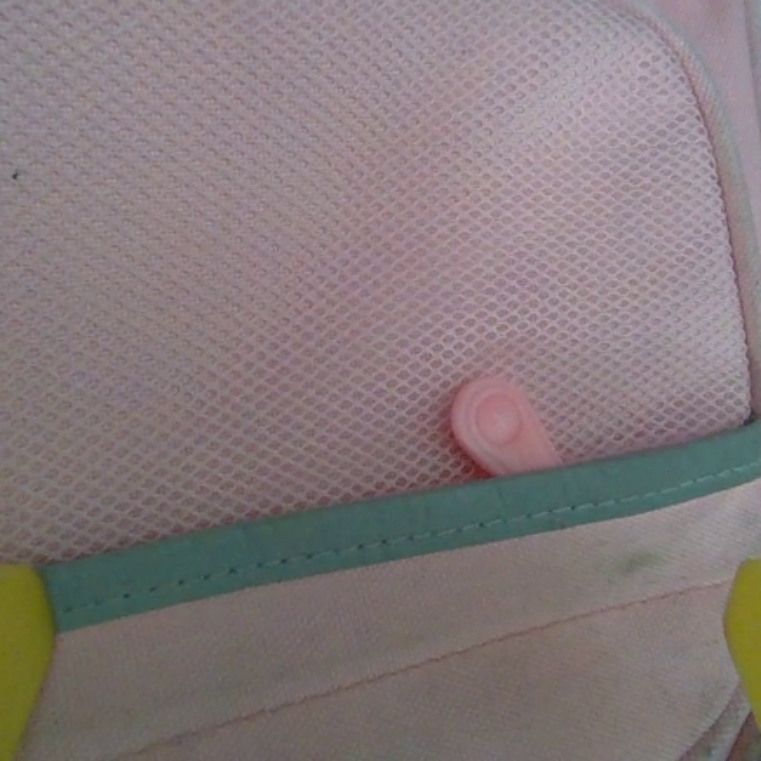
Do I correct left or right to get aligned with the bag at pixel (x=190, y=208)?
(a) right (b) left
(b) left
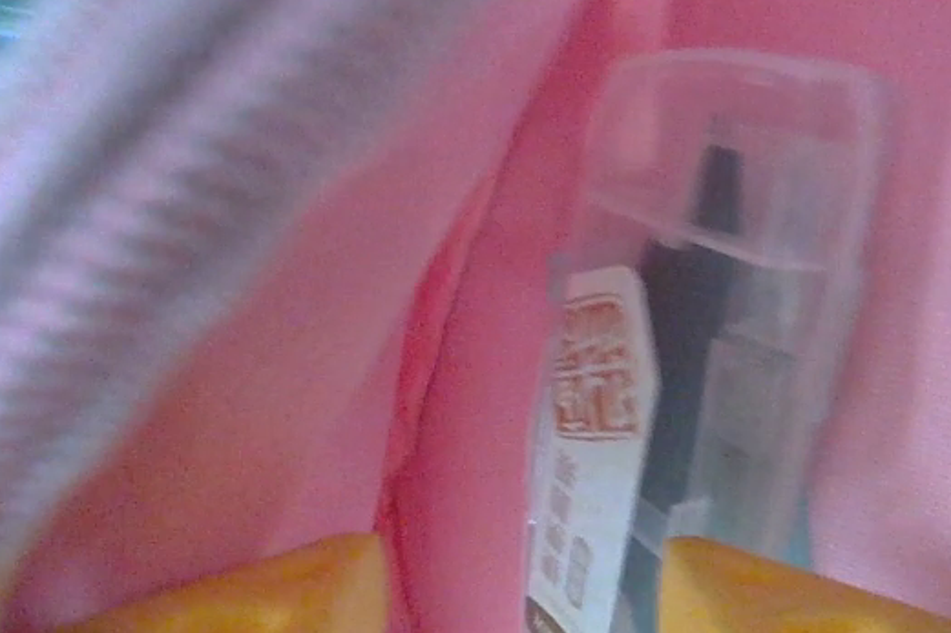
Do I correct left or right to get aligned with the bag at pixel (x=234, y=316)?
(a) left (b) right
(a) left
